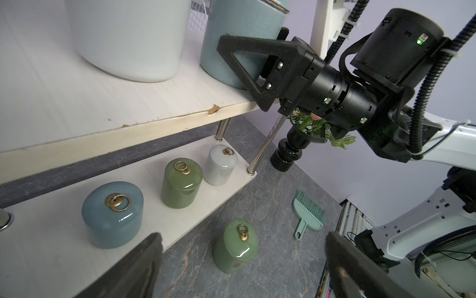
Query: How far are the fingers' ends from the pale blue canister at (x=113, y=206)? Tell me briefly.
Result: I'd put it at 234 mm.
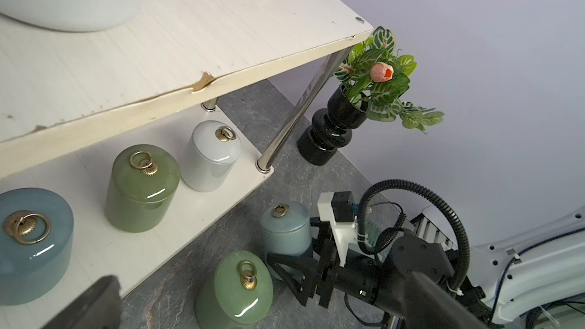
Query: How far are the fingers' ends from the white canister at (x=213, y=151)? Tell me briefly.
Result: I'd put it at 302 mm.
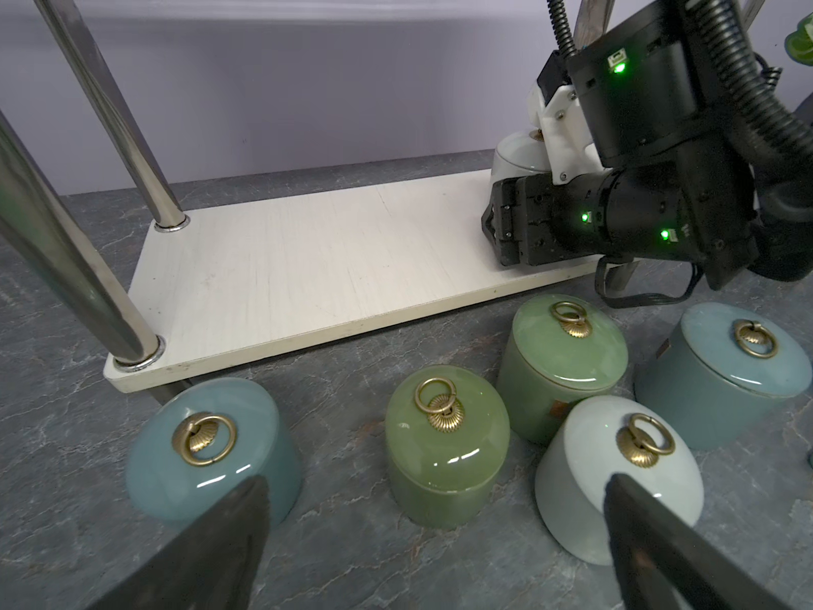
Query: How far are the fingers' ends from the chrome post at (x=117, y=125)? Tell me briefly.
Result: I'd put it at 358 mm.
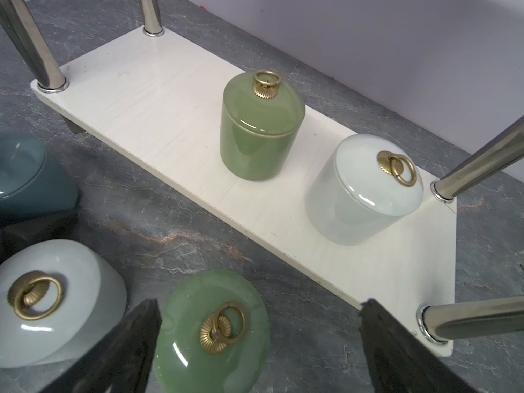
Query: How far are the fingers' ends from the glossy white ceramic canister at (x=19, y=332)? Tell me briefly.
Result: I'd put it at 158 mm.
